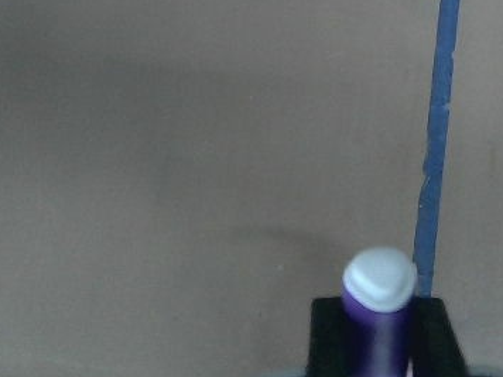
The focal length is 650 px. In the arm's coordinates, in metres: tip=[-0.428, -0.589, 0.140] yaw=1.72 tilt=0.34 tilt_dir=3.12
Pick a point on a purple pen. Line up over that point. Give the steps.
Purple pen: pixel (380, 276)
Going straight down, the gripper lands at: (383, 333)
Error right in the image: about -0.003 m
Error up in the image: about 0.015 m
Image right, in the arm's axes = (cos(yaw), sin(yaw)) = (cos(1.72), sin(1.72)) = (-0.149, 0.989)
Image up, in the arm's axes = (-sin(yaw), cos(yaw)) = (-0.989, -0.149)
Move = error right * image right + error up * image up = -0.003 * (-0.149, 0.989) + 0.015 * (-0.989, -0.149) = (-0.014, -0.005) m
Goal = tip + move = (-0.428, -0.589) + (-0.014, -0.005) = (-0.442, -0.594) m
Distance to move = sqrt((-0.014)^2 + (-0.005)^2) = 0.015 m
Lined up before the move (within 0.02 m)? 0.015 < 0.02, so yes
